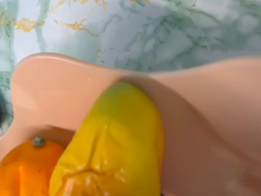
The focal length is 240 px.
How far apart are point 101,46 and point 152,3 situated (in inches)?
1.64

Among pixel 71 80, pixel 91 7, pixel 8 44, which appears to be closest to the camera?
pixel 71 80

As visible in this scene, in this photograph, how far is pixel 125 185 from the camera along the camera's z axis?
0.075m

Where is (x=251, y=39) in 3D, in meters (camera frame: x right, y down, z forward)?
(0.057, -0.027, 0.120)

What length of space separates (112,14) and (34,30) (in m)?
0.074

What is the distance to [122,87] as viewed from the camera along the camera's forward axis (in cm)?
8.9

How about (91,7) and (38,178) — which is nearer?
(38,178)

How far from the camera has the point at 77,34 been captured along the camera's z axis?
6.51 inches

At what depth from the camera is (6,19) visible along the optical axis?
0.201 metres

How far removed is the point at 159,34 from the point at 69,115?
6.8 centimetres

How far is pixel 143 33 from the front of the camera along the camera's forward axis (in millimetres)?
144

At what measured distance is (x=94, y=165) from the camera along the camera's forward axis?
7.5 cm

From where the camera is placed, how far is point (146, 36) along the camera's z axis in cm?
14.3

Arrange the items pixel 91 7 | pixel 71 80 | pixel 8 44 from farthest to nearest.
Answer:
pixel 8 44
pixel 91 7
pixel 71 80

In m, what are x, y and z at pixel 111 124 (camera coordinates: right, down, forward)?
(-0.006, 0.008, 0.079)

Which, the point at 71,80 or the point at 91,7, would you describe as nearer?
the point at 71,80

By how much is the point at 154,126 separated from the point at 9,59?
169mm

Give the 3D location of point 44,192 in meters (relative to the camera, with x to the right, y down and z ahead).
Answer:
(-0.038, 0.039, 0.106)

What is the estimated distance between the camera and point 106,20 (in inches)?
6.09

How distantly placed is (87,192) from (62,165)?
11 millimetres

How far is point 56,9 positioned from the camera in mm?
174
